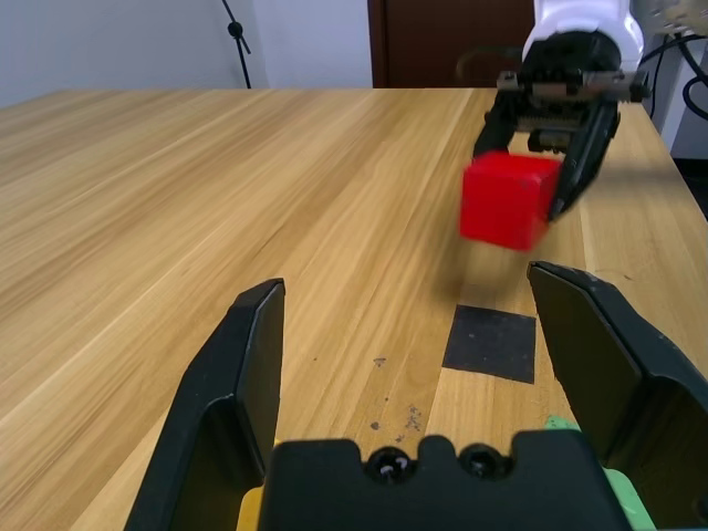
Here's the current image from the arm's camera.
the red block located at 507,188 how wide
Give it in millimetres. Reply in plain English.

The real-world width of the red block located at 507,188 is close to 46mm.

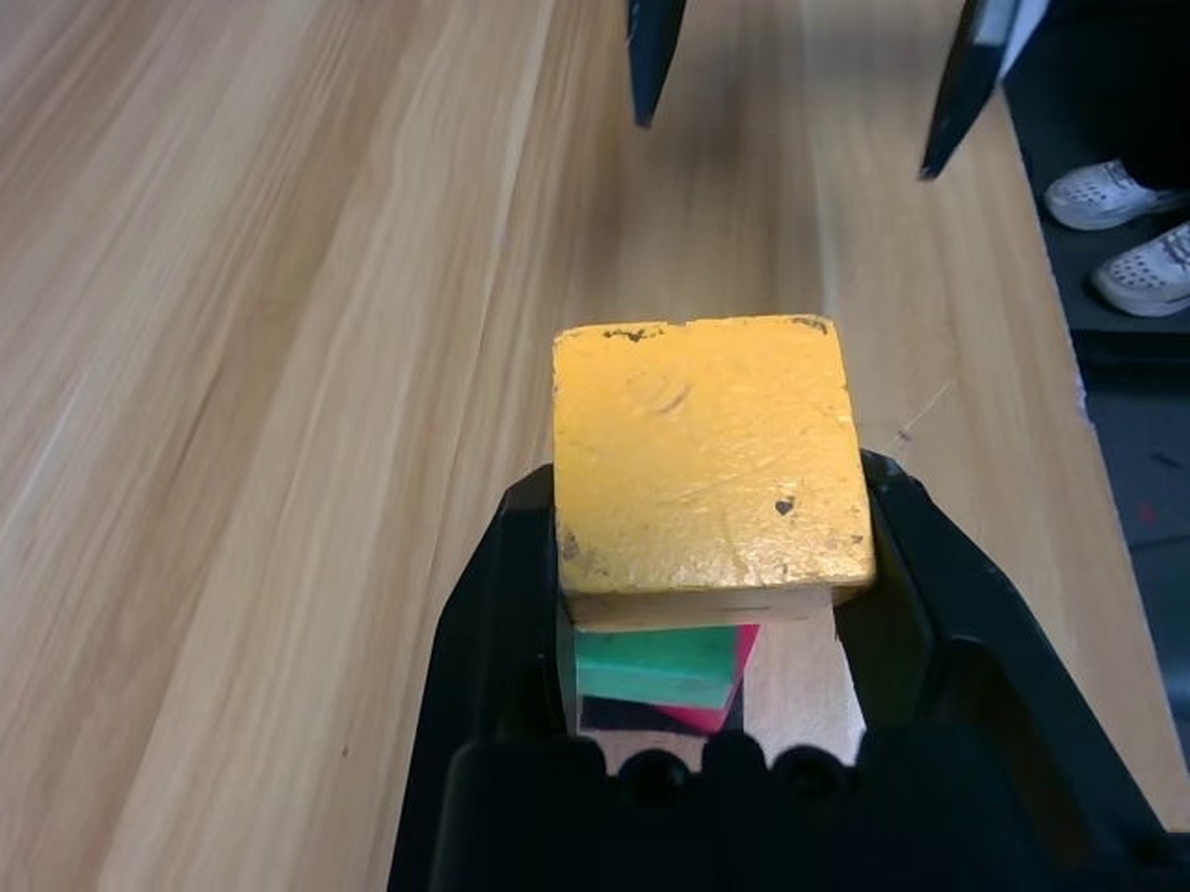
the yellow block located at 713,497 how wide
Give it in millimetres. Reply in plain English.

The real-world width of the yellow block located at 713,497 is close to 43mm.

